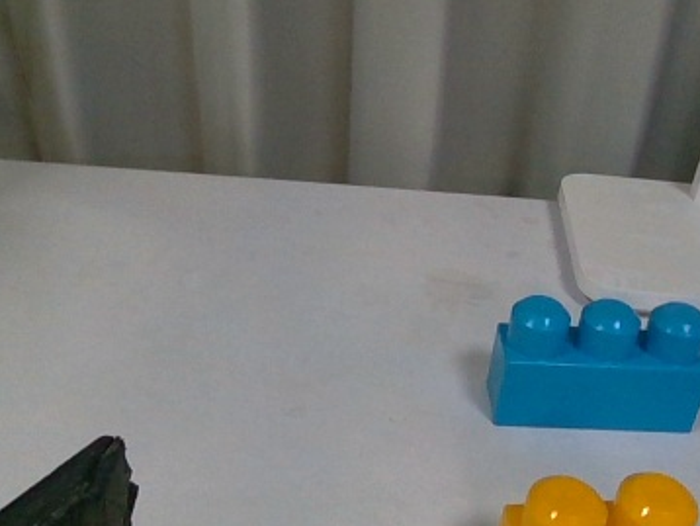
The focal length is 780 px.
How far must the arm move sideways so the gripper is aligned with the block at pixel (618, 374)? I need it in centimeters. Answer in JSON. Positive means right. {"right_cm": 10.2}
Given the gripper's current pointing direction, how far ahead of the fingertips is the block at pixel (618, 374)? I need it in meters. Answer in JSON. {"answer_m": 0.217}
